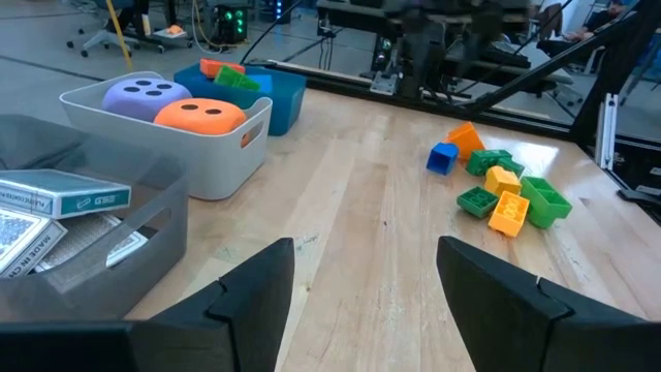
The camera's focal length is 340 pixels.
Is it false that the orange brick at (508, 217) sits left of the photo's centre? yes
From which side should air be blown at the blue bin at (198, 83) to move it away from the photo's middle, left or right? right
